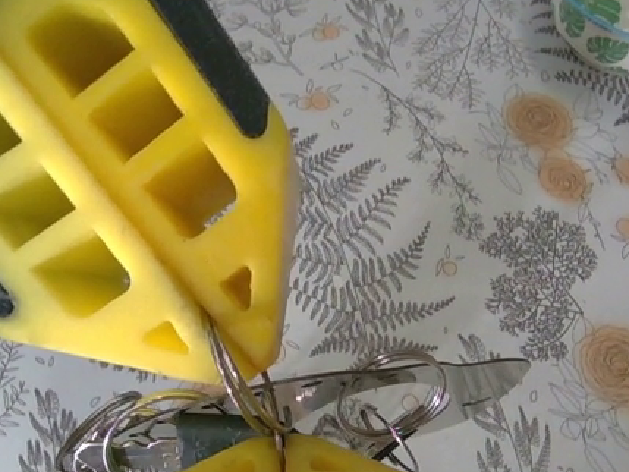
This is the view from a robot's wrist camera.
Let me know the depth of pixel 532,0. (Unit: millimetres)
396 millimetres

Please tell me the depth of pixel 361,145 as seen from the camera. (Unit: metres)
0.331 metres

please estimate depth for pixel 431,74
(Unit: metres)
0.360 metres

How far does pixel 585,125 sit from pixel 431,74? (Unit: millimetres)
95 millimetres

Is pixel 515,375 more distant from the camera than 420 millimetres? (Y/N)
N

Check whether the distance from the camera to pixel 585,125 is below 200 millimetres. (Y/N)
N

